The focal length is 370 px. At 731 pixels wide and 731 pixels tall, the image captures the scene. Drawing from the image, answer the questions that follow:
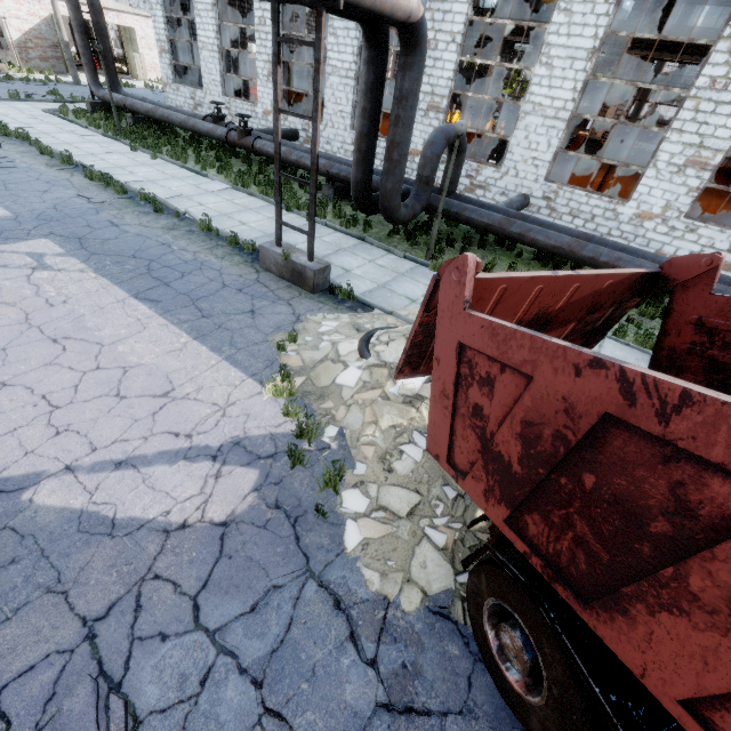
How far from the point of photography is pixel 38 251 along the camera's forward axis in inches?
320

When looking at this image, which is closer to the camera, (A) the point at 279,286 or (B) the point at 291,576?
(B) the point at 291,576

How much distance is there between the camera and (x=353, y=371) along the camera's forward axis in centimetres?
566

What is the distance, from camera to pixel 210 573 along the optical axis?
12.1 feet

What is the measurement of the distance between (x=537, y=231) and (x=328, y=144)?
12.2 m

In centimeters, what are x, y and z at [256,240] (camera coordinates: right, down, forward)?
(-305, -350, 1022)

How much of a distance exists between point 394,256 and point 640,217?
28.6ft

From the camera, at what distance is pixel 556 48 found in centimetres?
1159

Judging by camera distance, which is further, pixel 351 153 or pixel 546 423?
pixel 351 153

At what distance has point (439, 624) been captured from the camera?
3631mm

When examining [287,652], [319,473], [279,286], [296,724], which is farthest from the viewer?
[279,286]

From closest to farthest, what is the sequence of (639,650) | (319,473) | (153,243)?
(639,650), (319,473), (153,243)

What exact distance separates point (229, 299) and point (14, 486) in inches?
182

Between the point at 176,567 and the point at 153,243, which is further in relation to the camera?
the point at 153,243

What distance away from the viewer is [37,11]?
1150 inches

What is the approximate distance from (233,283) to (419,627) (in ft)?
23.9

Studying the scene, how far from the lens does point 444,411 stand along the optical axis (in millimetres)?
3191

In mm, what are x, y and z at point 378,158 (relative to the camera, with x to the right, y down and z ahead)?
(599, -9447, 16656)

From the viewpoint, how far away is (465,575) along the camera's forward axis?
13.0 feet

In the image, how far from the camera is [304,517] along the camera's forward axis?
427 centimetres

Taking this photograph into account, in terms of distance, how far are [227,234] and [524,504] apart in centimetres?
1005

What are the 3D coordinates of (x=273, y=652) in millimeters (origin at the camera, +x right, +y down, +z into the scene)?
(-827, 2583, 3287)

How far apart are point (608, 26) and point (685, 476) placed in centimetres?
1521
